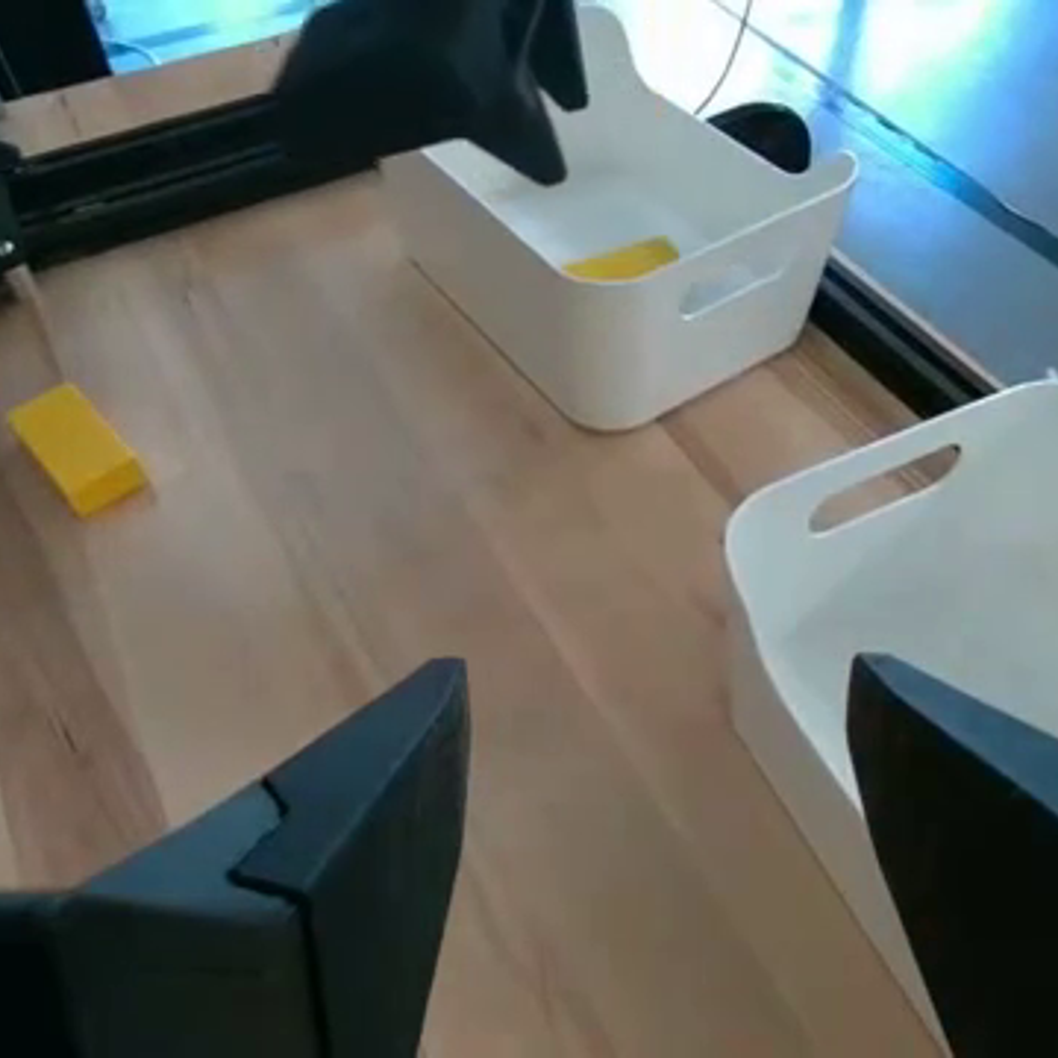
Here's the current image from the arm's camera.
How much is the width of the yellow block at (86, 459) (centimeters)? 2.8 cm
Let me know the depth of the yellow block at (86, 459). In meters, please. 0.372 m
